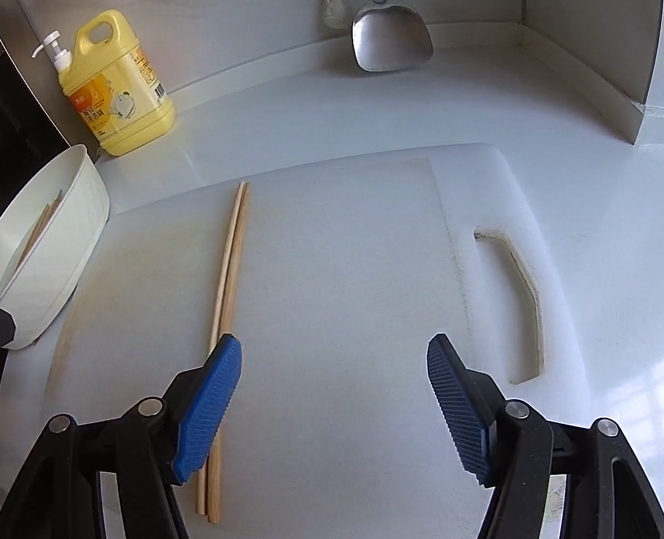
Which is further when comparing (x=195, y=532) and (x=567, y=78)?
(x=567, y=78)

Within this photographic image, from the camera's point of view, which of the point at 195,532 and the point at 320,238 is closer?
the point at 195,532

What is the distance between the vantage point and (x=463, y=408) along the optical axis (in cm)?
7.9

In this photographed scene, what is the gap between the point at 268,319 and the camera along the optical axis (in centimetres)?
19.3

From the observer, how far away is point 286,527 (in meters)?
0.125

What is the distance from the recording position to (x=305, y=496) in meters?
0.133

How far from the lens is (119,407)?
0.592ft

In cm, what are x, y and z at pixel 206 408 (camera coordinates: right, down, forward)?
(-3.5, 3.9, 8.4)

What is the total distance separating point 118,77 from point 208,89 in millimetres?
149

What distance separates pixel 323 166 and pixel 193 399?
22.0cm

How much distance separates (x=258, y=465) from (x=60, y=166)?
49.1cm

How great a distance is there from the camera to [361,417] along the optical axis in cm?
15.0

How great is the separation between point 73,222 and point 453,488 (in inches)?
14.54

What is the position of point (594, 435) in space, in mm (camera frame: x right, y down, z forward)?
(66, 42, 57)

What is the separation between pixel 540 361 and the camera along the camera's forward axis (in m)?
0.142

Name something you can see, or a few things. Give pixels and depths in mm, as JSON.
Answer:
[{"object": "board", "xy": [344, 273], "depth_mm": 198}, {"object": "white brush", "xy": [332, 6], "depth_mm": 341}, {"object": "metal spatula", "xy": [389, 34], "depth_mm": 321}]

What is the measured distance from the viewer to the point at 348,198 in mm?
233

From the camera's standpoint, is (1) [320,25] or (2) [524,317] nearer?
(2) [524,317]
